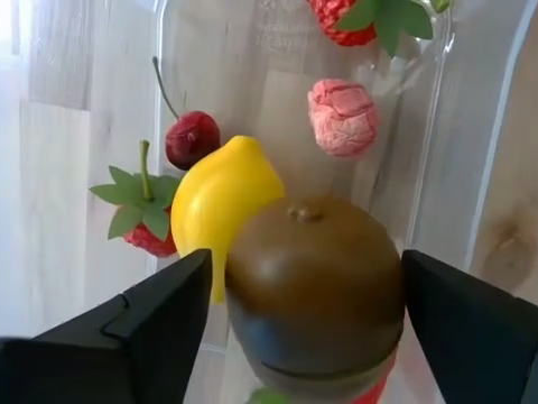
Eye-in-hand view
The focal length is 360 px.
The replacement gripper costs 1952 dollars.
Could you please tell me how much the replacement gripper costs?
1952 dollars

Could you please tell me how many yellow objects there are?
There is one yellow object.

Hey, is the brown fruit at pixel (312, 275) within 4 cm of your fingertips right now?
Yes

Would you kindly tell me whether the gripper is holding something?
Yes, it is.

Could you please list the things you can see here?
Brown fruit, lemon, cherry, red berries with leaves, pink wrinkled ball, clear container, black gripper

